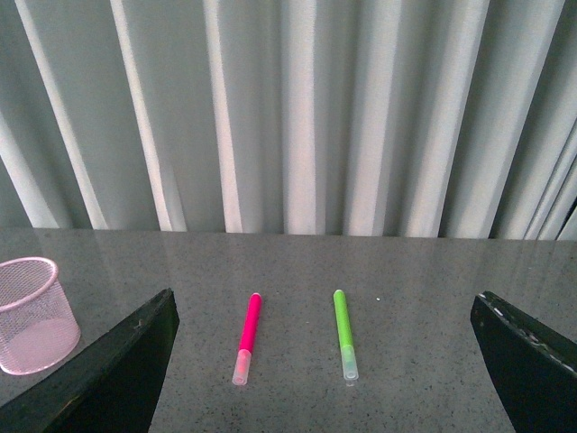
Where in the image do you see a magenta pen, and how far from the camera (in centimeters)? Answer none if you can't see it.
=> column 248, row 336, 42.7 centimeters
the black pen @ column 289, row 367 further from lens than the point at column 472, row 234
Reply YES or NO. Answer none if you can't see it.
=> none
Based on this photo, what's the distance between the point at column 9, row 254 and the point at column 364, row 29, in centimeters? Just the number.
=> 67.7
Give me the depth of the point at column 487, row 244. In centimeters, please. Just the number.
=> 62.5
